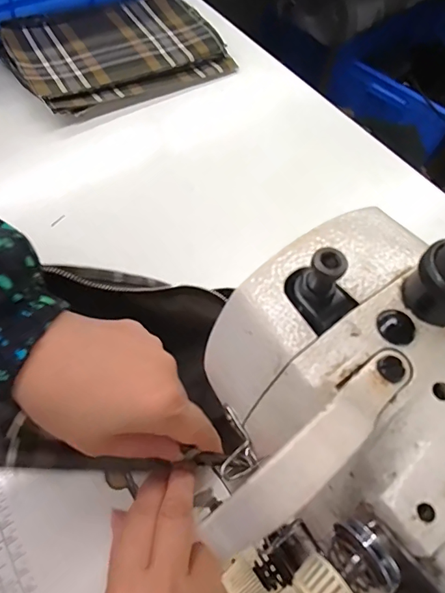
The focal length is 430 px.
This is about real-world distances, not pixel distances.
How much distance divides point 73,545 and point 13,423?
90 mm

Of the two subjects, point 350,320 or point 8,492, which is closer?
point 350,320

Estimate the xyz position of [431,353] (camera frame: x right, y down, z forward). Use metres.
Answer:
(0.059, 0.015, 0.124)

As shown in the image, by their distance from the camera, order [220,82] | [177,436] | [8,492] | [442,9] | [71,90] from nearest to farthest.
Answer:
[177,436] → [8,492] → [71,90] → [220,82] → [442,9]

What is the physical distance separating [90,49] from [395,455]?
555 mm

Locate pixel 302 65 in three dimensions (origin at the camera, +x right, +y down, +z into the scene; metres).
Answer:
(0.252, -0.731, 1.292)

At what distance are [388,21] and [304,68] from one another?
26.8 centimetres

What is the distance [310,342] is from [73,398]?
14.9cm

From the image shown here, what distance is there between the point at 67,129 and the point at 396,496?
47.5 cm

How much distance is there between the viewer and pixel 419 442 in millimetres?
115

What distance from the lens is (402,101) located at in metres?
0.99

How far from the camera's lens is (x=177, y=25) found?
1.772 feet

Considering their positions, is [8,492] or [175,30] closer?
[8,492]

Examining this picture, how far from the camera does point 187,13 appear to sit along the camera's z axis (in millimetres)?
551

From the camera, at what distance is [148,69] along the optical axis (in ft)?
1.65

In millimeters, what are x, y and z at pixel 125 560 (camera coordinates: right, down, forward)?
(-50, 135, 237)

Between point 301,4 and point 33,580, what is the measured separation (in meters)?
1.33

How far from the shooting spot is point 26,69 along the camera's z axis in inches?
18.18

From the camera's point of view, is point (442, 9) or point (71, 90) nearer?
point (71, 90)

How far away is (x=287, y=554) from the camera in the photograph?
0.18 m

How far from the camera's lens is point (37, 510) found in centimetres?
29.5

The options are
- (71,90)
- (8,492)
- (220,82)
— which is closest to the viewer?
(8,492)

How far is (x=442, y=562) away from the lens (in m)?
0.11
